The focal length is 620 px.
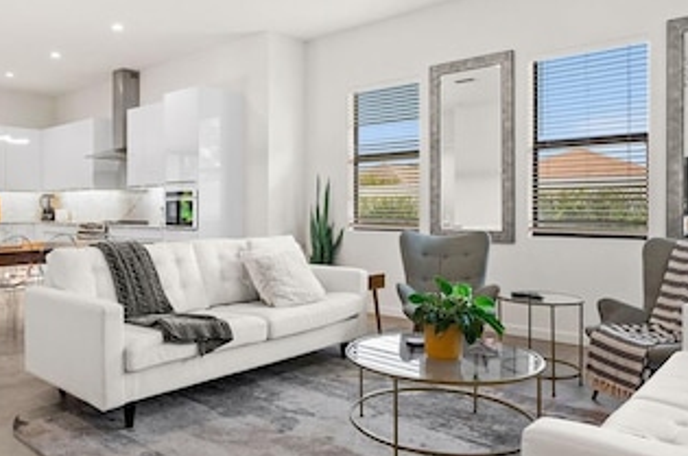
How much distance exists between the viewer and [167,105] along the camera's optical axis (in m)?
6.71

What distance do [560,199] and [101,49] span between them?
16.9ft

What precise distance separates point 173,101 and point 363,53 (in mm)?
2125

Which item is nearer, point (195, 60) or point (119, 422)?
point (119, 422)

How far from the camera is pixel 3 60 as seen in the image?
7203mm

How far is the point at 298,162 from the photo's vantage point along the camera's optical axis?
669 centimetres

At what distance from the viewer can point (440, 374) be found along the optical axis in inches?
103

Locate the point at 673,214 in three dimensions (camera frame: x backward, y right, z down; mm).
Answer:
(-4610, 2260, -100)

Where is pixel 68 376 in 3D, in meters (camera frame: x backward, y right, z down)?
(-2.95, -1.36, 0.73)

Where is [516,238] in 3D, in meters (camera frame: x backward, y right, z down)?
(-5.34, 1.40, 0.08)

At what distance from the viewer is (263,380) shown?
371 centimetres

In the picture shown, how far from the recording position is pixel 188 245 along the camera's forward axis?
3851 millimetres

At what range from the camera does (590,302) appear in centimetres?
498

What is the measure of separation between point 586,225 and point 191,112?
394cm

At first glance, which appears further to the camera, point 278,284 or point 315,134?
point 315,134

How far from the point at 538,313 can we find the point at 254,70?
12.0 feet

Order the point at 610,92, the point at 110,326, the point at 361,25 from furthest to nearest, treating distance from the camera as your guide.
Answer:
the point at 361,25 → the point at 610,92 → the point at 110,326

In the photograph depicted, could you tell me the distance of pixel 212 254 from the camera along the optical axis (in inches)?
155

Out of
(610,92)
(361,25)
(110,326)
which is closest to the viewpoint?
(110,326)

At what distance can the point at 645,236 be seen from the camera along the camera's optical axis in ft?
15.6

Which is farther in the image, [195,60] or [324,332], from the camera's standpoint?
[195,60]

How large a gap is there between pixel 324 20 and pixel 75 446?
4.62 m

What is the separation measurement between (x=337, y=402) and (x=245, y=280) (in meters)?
1.12
